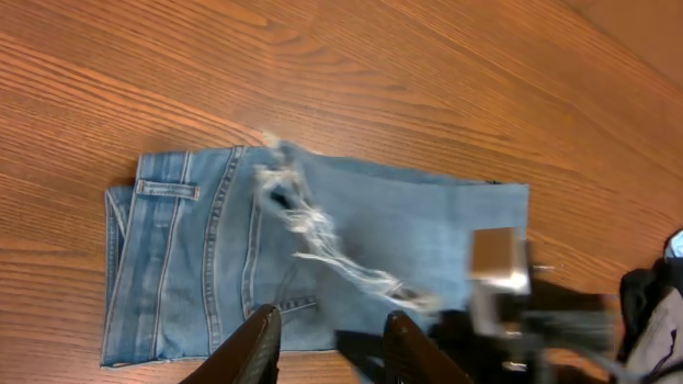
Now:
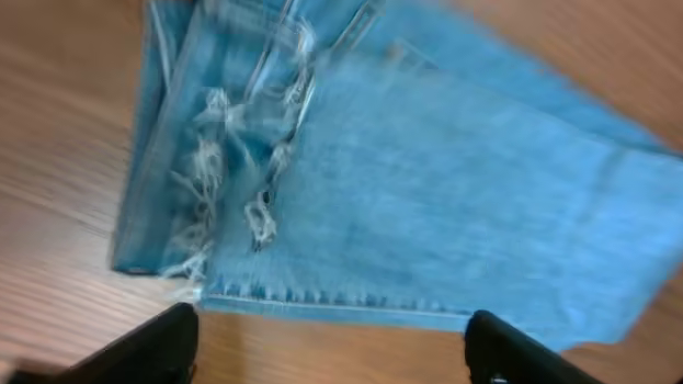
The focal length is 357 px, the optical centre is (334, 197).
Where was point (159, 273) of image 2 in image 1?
[136, 362]
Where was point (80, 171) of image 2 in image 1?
[73, 308]
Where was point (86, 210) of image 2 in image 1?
[78, 335]
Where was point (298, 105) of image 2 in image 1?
[207, 225]
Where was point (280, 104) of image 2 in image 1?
[195, 227]
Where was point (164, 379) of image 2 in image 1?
on the gripper
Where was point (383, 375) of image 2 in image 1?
out of view
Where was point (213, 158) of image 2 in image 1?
[159, 271]
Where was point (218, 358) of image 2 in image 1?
out of view
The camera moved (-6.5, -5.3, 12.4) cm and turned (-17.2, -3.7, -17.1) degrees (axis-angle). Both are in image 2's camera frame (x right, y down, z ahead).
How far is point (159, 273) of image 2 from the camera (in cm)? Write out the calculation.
Same point in image 1: (136, 362)
Lens distortion: small
With the camera's turn undone = (136, 362) rotated by (17.2, 3.7, 17.1) degrees = (155, 189)
Shift in y = 189 - 273 = -84 px
Pixels from centre = 189 - 197 = -8 px
Depth = (focal length × move down - pixels from centre × move ahead) / shift = (357 × (-5.3) - (-8) × 12.4) / (-84) = (-1892.1 - (-99.2)) / (-84) = -1792.9 / (-84) = 21.3 cm
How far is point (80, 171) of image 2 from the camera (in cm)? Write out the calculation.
Same point in image 1: (73, 308)
Lens distortion: small
With the camera's turn undone = (73, 308) rotated by (17.2, 3.7, 17.1) degrees = (106, 124)
Shift in y = 124 - 171 = -47 px
Pixels from centre = 124 - 197 = -73 px
Depth = (focal length × move down - pixels from centre × move ahead) / shift = (357 × (-5.3) - (-73) × 12.4) / (-47) = (-1892.1 - (-905.2)) / (-47) = -986.9 / (-47) = 21.0 cm
